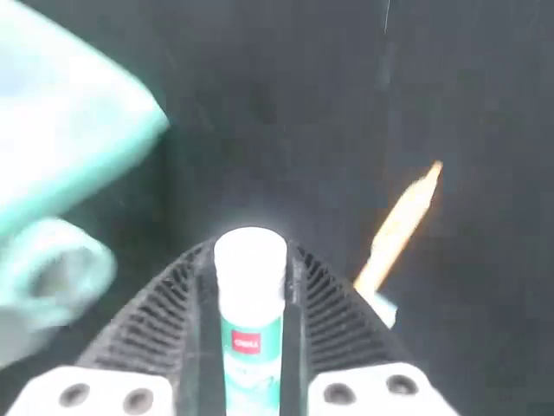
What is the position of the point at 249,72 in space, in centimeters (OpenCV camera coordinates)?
(-1.3, -7.9, 23.7)

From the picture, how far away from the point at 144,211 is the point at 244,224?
5.9 centimetres

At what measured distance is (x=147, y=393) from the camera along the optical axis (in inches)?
2.93

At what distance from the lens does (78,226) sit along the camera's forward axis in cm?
22.9

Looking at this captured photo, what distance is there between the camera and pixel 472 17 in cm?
24.7

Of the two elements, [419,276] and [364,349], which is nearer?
[364,349]

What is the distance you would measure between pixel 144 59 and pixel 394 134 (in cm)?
15.7

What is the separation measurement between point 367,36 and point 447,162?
93 mm

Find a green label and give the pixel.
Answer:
[253,368]

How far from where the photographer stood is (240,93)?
0.777 ft

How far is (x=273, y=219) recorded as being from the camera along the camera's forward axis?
23.8cm

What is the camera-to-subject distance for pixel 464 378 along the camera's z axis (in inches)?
9.69

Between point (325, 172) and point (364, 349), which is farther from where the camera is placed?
point (325, 172)

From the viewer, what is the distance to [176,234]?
0.233 metres

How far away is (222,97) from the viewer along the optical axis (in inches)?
9.29

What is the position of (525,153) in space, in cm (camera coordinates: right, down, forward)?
(16.1, -3.1, 25.0)

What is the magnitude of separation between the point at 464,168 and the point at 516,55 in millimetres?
79
